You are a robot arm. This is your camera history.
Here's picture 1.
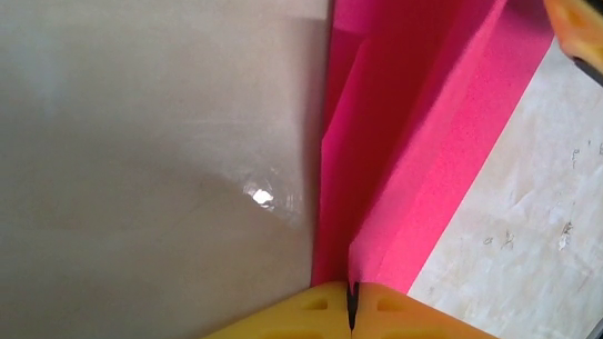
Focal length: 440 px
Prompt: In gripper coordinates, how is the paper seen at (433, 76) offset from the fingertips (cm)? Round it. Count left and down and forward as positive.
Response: -1, -5, 1

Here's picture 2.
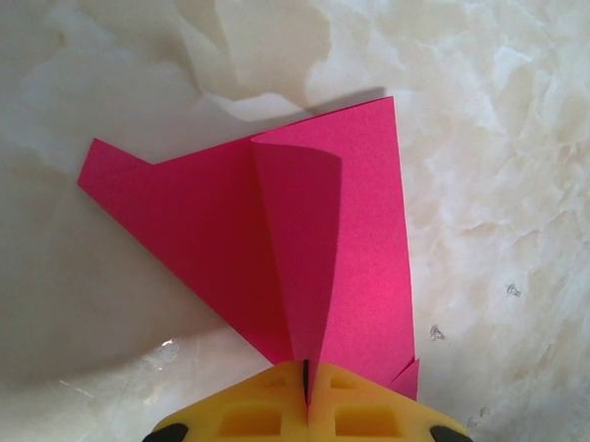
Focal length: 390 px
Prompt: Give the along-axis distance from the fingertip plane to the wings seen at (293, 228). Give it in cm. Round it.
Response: 3

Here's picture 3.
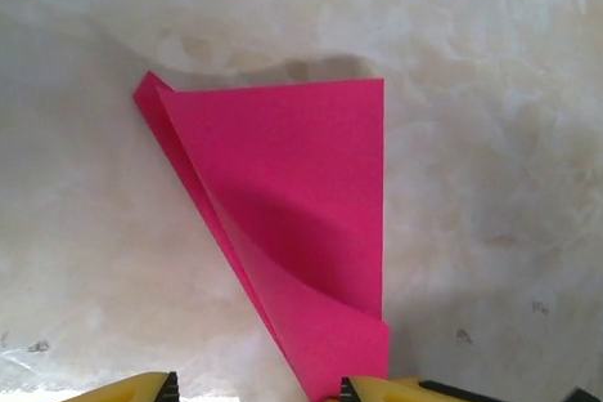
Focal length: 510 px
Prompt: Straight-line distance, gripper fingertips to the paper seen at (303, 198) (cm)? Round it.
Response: 9

